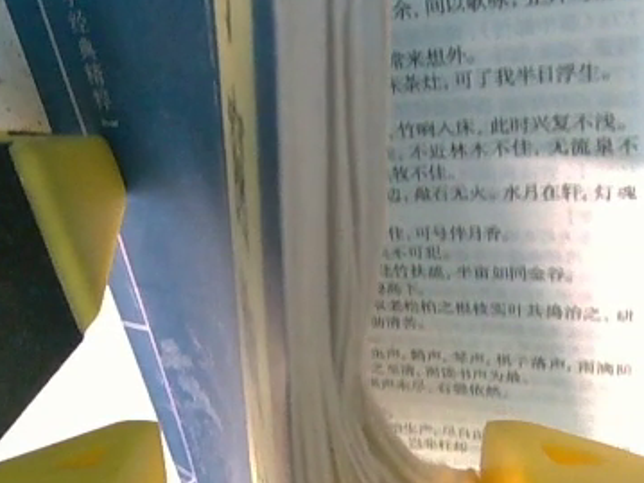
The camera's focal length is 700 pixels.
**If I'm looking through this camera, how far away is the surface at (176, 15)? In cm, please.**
12.5

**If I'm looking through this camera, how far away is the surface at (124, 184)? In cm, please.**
15.0

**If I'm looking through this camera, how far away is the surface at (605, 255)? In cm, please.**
13.5

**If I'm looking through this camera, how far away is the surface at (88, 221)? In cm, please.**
12.6

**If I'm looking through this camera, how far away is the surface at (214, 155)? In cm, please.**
13.5

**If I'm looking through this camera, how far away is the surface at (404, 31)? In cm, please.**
12.3

